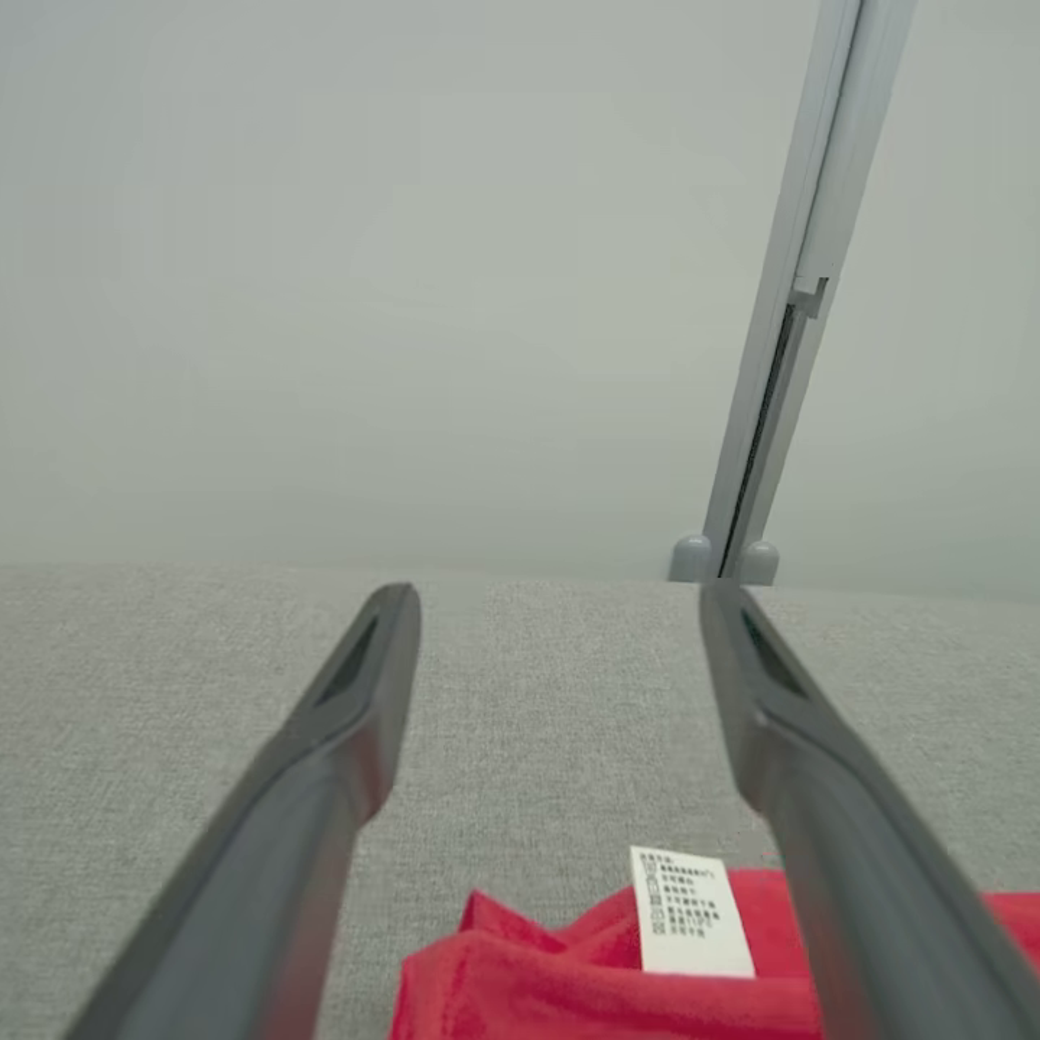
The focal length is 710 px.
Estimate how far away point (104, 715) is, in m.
0.265
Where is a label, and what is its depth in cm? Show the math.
Pixel: (686, 912)
Opposite edges: (684, 855), (699, 975)
Size in the image = sqrt((699 - 684)^2 + (975 - 855)^2) = 121 px
Physical size: about 2.8 cm
Depth = focal length * physical size / size in the image = 710 * 2.8 / 121 = 16.4 cm
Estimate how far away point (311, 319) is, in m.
0.614
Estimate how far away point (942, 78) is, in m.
0.557
